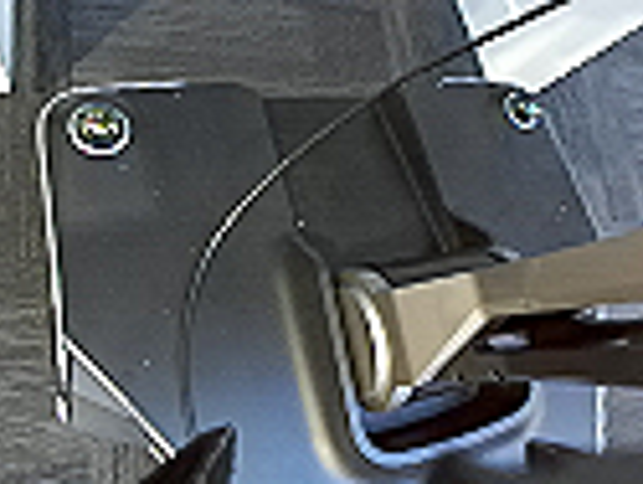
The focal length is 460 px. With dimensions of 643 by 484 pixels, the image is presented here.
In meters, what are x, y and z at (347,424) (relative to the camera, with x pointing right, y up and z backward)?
(0.022, -0.159, -0.398)

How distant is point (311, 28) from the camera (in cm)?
90.3

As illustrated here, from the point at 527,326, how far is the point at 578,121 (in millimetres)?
1010

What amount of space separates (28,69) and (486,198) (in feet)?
2.240

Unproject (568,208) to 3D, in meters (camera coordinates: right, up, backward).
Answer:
(0.328, 0.044, -0.636)

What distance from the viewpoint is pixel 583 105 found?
1169 millimetres

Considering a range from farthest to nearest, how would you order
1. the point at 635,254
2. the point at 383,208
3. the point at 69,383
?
1. the point at 383,208
2. the point at 69,383
3. the point at 635,254

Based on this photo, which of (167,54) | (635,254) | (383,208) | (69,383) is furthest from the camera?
(167,54)

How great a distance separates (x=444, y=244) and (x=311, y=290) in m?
0.209

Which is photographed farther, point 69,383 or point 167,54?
point 167,54

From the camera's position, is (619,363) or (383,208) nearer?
(619,363)

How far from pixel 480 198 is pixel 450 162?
5.9cm

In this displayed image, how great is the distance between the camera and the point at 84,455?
58.8cm

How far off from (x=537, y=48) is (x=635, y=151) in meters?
0.556

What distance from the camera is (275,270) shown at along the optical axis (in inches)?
17.55

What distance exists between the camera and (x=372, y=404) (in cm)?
39.7

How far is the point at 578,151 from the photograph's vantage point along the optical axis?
112.4 cm

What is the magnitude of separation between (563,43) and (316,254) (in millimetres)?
648

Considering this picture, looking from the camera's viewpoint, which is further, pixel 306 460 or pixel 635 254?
pixel 306 460

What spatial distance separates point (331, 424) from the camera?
1.314ft

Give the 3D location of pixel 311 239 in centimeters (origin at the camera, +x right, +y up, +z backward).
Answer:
(-1.2, 0.3, -50.4)

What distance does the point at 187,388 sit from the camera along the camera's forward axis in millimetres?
382

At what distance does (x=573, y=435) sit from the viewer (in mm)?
510
